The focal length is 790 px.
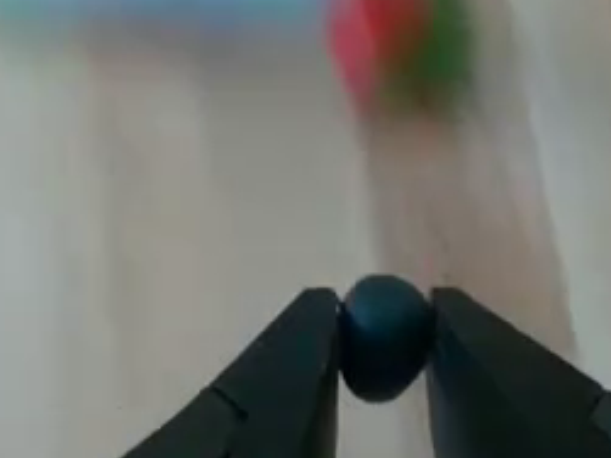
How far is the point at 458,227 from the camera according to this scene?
19.3 cm

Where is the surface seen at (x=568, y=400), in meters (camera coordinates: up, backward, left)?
(-0.016, -0.073, -0.024)

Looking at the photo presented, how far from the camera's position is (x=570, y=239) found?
0.614 ft

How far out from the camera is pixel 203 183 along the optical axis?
8.19 inches

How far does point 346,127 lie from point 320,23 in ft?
0.10

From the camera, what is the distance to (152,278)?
0.20m

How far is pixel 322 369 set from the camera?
0.261ft

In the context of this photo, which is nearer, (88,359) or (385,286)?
(385,286)

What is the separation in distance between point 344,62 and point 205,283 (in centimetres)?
6.5

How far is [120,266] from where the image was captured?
207mm

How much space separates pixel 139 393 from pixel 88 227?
46mm

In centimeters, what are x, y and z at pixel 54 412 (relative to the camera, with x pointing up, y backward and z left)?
(-4.6, -20.2, 6.3)

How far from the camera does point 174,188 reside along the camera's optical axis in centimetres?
20.9

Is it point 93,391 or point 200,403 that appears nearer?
point 200,403

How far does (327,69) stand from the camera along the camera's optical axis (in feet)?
0.68

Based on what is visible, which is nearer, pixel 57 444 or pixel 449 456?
pixel 449 456

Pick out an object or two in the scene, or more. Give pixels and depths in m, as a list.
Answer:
- dark berry (385,334): 0.095 m

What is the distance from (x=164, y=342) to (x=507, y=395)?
139 millimetres
